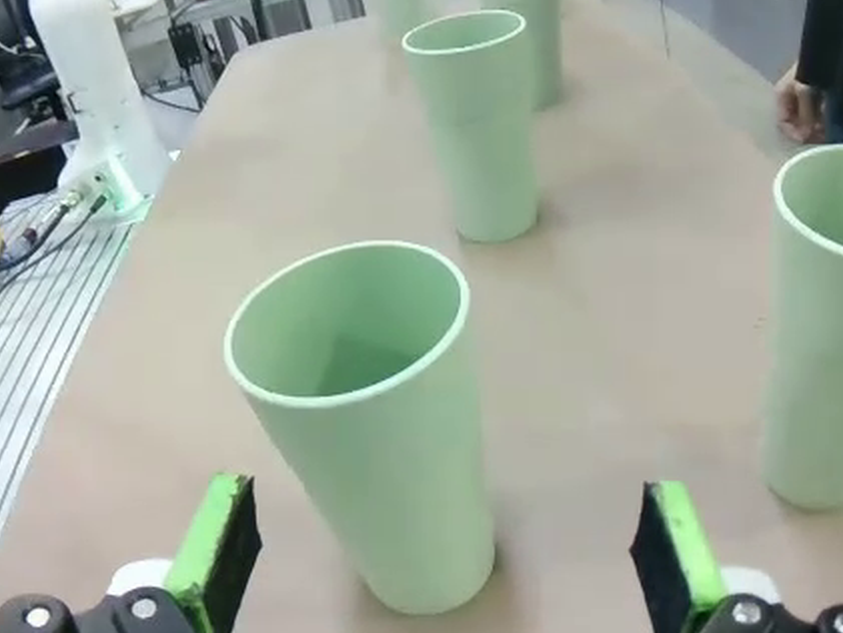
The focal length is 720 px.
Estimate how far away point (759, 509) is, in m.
0.313
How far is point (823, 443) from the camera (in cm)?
27.0
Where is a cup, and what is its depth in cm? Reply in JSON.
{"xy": [349, 351], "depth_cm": 29.8}
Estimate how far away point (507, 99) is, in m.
0.472
